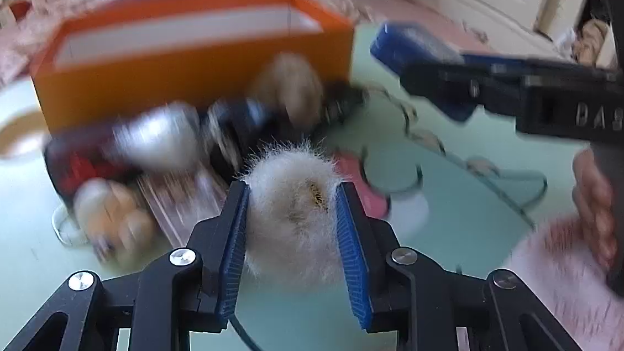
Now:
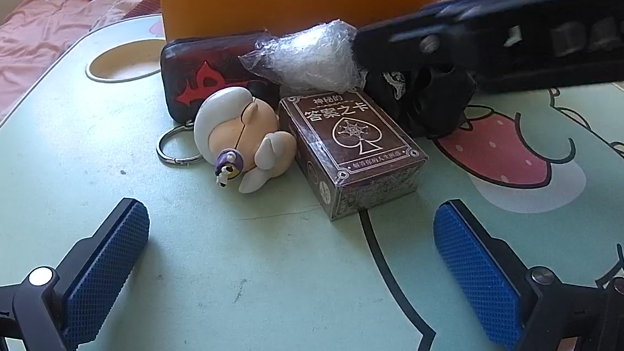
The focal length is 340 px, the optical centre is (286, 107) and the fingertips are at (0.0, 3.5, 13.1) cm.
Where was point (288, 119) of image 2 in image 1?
[145, 202]
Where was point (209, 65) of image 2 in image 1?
[81, 157]
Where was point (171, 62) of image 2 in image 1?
[51, 160]
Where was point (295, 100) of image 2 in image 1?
[150, 184]
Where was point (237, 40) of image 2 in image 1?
[101, 131]
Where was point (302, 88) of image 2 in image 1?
[154, 169]
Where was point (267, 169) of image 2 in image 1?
[132, 250]
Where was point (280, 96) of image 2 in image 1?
[140, 176]
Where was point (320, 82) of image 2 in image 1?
[166, 163]
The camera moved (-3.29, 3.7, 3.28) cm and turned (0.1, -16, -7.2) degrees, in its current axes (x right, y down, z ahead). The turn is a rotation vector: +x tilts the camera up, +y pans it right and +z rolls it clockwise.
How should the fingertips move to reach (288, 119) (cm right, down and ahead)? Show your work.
In image 1: (145, 202)
Lens distortion: too large to triangulate
Depth by eye ≈ 14.6 cm
Right of the camera = (x − centre x) × depth / focal length = (288 − 286) × 14.6 / 340 = 0.1 cm
Down from the camera = (y − centre y) × depth / focal length = (119 − 107) × 14.6 / 340 = 0.5 cm
From the fingertips = (right, down, depth) − fingertips = (0.1, 0.5, 14.6) − (0.0, 3.5, 13.1) = (0.1, -3.0, 1.5) cm
Is that point where the fingertips would close? no
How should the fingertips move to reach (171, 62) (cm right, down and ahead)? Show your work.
In image 1: (51, 160)
Lens distortion: too large to triangulate
Depth by eye ≈ 15.5 cm
Right of the camera ≈ -5.5 cm
Down from the camera ≈ -2.2 cm
From the fingertips = (right, down, depth) − fingertips = (-5.5, -2.2, 15.5) − (0.0, 3.5, 13.1) = (-5.5, -5.7, 2.4) cm
Is that point where the fingertips would close? no
